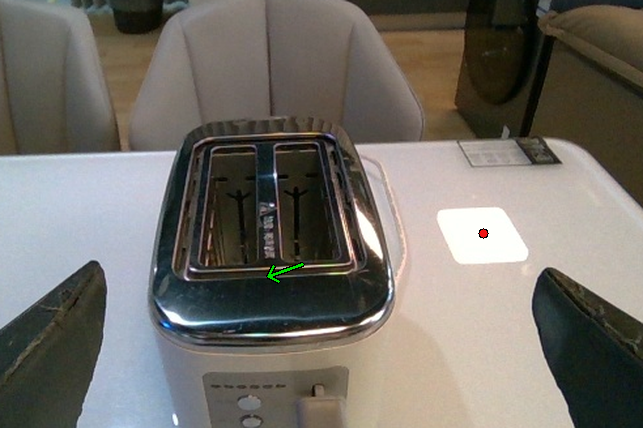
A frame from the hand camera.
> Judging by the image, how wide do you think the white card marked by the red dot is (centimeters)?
9.4 cm
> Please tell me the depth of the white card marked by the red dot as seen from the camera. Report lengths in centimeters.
63.3 cm
